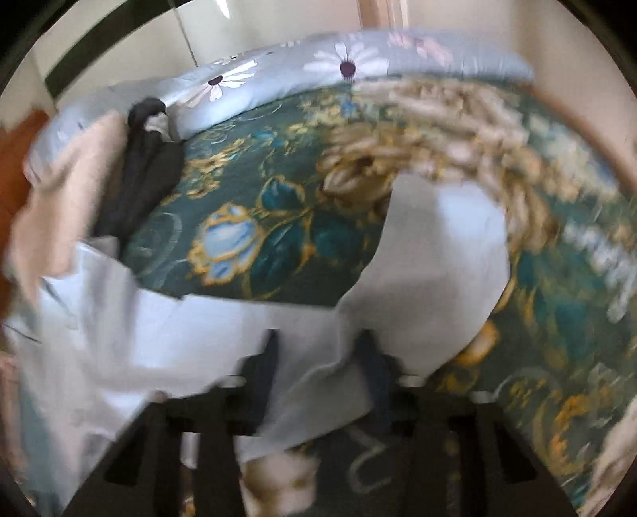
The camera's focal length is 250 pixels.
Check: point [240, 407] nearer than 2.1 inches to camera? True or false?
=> false
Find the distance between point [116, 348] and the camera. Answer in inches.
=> approx. 5.9 inches
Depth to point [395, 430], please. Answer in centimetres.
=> approx. 6.2 centimetres
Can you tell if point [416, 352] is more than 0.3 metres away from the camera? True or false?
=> false
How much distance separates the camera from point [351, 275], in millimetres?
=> approx. 155 millimetres
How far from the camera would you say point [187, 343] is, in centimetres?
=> approx. 14.5 centimetres
